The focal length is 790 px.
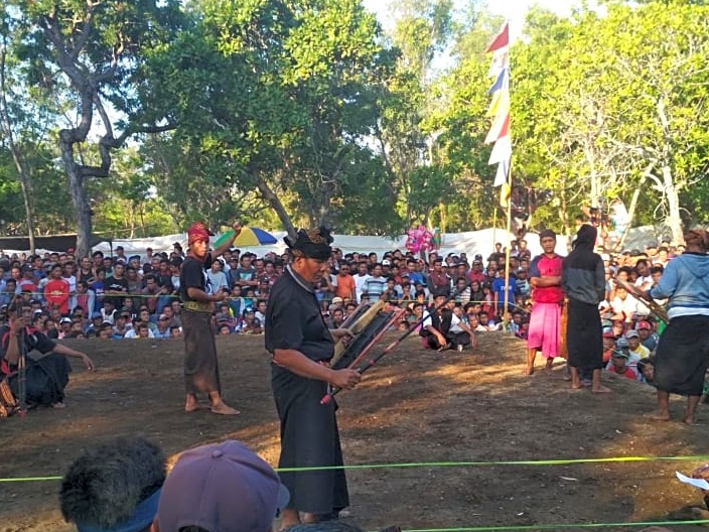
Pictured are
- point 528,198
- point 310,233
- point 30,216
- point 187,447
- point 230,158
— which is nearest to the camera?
point 310,233

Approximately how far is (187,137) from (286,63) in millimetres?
3700

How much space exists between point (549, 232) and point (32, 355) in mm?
5648

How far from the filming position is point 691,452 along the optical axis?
6616 millimetres

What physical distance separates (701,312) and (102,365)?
7099mm

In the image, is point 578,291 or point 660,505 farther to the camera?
point 578,291

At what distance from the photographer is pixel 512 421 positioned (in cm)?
747

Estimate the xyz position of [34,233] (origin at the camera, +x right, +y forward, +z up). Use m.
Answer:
(-14.40, 35.20, 1.47)

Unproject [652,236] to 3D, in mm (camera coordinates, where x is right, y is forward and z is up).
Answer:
(11815, 31650, 1165)

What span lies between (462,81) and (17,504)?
2763 cm

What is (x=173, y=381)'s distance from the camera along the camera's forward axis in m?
9.31

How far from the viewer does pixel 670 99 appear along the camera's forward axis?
80.6ft

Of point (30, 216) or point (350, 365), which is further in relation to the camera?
point (30, 216)

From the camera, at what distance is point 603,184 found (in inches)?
1084

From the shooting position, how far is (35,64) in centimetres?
2216

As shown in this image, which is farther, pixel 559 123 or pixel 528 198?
pixel 528 198

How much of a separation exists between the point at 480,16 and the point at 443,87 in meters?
12.9

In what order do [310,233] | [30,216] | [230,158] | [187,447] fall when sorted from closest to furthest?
1. [310,233]
2. [187,447]
3. [230,158]
4. [30,216]

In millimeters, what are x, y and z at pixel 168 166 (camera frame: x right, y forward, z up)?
(-7664, 32480, 4082)

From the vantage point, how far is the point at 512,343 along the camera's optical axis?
1141cm

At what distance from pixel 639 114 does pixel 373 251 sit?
32.5ft

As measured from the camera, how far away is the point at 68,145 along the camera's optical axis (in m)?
21.1

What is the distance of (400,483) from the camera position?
584 centimetres
